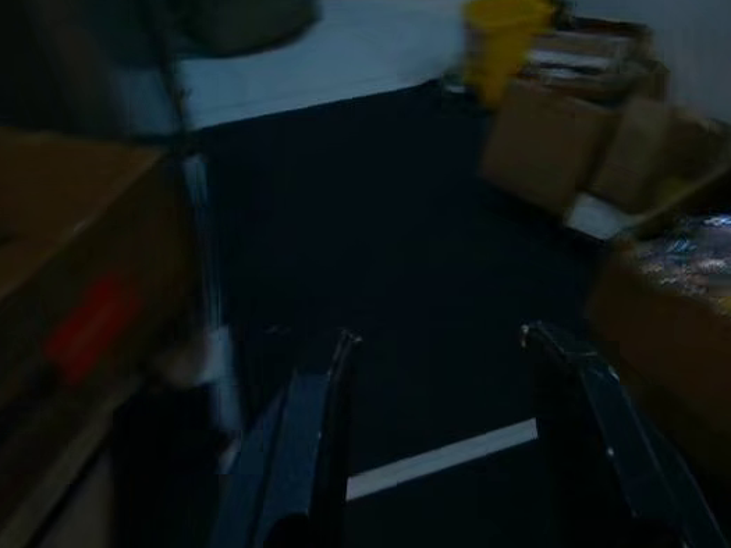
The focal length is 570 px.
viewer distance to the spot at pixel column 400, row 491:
84.5 centimetres
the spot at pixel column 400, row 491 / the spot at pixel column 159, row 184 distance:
54.9 centimetres
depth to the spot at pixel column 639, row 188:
103.6 centimetres
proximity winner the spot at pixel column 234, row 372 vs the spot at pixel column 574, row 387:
the spot at pixel column 574, row 387
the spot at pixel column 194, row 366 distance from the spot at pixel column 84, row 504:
27.0 centimetres
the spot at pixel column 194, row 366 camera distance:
105.4 centimetres
